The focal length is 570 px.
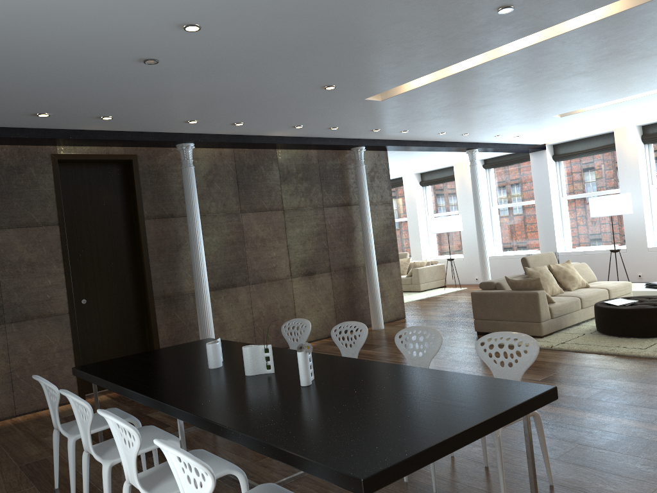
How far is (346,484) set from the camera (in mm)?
1886

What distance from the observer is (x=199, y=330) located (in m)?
7.20

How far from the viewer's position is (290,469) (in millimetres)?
3818

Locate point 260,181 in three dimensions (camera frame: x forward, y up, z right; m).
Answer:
(8.12, 0.92, -0.98)

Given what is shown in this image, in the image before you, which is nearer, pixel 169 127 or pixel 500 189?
pixel 169 127

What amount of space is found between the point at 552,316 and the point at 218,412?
543 centimetres

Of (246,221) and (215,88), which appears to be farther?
(246,221)

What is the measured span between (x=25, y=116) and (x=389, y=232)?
5.88m

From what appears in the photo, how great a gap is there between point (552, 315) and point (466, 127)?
10.9 ft

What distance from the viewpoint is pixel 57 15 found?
3350mm

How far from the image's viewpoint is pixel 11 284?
20.0 ft

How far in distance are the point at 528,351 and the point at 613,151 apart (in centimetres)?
970

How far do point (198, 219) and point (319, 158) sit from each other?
246cm

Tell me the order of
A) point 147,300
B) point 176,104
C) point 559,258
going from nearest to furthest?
point 176,104 < point 147,300 < point 559,258

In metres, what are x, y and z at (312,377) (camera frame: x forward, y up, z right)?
(3.18, -0.73, -0.09)

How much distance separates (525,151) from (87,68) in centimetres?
995

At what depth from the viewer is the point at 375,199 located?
9515 millimetres

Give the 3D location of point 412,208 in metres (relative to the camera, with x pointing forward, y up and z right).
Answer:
(15.32, 1.03, 2.25)

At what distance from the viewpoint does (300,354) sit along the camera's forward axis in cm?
307

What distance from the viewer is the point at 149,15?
349 centimetres

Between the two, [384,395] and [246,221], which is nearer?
[384,395]

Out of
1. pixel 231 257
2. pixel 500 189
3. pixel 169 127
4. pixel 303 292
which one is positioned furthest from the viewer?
pixel 500 189

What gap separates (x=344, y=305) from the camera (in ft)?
29.4
